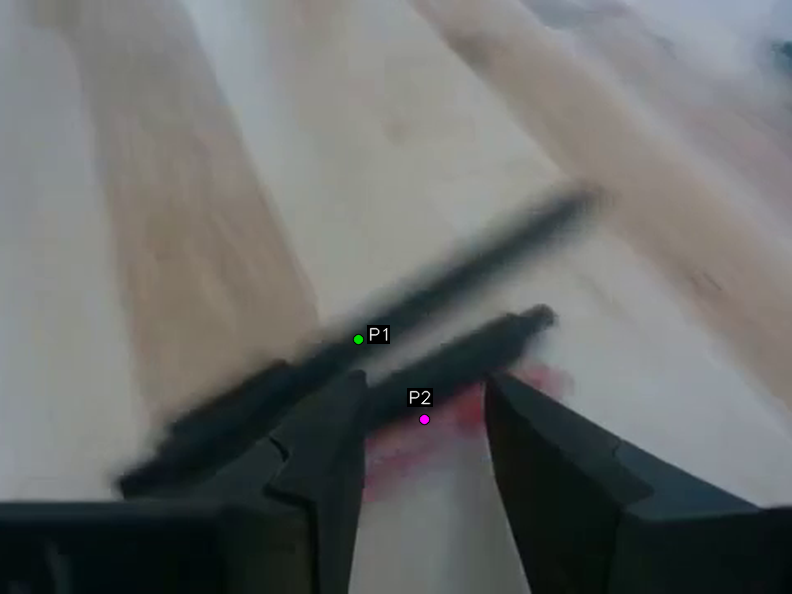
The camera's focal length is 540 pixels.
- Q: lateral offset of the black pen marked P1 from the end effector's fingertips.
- 0.6 inches left.
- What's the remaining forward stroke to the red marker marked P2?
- About 0.3 inches.
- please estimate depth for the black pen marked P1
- About 5.2 inches.
